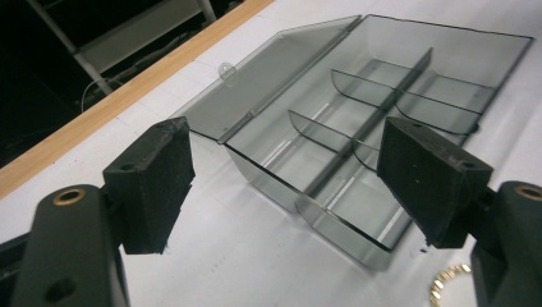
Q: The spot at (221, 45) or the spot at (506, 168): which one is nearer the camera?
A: The spot at (506, 168)
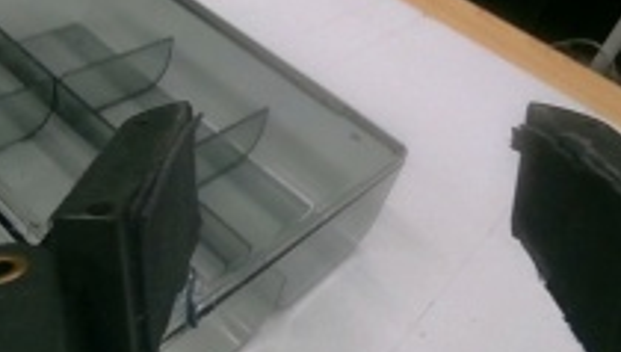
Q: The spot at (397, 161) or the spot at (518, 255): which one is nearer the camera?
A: The spot at (397, 161)
